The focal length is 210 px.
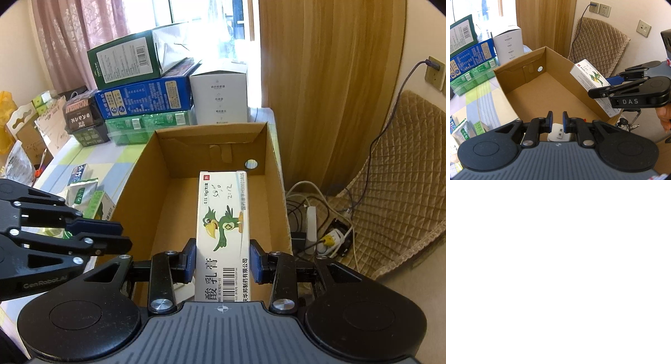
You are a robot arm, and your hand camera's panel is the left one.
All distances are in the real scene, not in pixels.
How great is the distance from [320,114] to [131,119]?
613 mm

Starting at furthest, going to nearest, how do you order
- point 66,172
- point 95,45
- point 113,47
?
point 95,45, point 66,172, point 113,47

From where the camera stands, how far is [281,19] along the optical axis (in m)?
0.42

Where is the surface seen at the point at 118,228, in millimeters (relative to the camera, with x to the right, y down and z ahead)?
(-101, 33, 183)

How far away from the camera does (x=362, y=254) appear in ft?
1.96

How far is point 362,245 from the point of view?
613mm

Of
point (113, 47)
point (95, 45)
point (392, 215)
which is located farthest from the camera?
point (95, 45)

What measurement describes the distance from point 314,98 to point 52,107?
154.0cm

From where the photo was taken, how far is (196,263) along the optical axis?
0.424ft

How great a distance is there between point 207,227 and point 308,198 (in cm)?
74.2

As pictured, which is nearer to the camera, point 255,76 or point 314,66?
point 314,66

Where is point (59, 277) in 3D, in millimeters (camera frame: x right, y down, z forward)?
(-96, 49, 88)

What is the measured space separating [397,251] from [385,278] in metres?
0.12

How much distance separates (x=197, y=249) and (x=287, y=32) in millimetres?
621

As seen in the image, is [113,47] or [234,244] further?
[113,47]

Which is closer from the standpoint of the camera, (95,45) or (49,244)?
(49,244)

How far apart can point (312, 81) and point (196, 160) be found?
46.5 centimetres

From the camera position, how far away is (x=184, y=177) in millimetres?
456

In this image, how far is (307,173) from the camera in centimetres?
84.3

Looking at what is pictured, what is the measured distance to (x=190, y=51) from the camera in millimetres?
563

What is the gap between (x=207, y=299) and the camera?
11.9 cm

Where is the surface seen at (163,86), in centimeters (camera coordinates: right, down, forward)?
(-13.9, -25.6, 43.4)

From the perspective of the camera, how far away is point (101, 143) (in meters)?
0.61
